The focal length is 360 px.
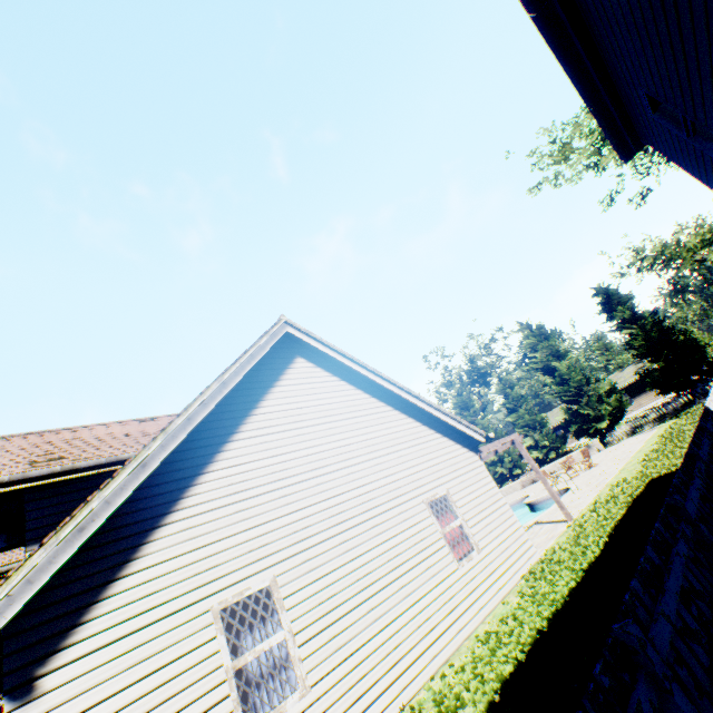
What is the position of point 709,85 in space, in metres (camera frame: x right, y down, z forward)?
(3.90, -3.00, 3.94)

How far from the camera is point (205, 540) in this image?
553cm

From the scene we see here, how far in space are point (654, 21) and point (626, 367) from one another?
59693 millimetres

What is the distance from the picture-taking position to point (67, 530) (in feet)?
14.3

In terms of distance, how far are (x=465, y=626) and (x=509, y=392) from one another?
33.4 m

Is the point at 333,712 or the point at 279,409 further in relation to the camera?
the point at 279,409

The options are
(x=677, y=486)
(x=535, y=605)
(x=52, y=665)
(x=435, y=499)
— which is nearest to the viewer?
(x=52, y=665)

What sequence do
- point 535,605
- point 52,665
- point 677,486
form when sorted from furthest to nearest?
1. point 535,605
2. point 677,486
3. point 52,665

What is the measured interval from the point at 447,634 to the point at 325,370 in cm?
613

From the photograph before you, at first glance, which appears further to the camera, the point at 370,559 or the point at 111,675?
the point at 370,559

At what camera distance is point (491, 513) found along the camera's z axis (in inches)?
376

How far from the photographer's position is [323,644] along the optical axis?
5535 millimetres

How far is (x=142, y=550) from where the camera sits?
5.03 meters

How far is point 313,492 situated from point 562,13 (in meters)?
8.39

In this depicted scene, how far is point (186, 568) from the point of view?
5180 millimetres

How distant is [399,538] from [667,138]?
29.9 ft

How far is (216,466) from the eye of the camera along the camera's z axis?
20.8 feet

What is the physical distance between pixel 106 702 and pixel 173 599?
1079mm

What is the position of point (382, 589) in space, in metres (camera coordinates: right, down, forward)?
(0.48, 4.32, 6.59)

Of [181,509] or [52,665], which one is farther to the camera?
[181,509]

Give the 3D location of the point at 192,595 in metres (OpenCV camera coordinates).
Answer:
(-2.32, 3.37, 5.03)

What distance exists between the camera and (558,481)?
2336 centimetres

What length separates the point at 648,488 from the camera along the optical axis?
1051 centimetres
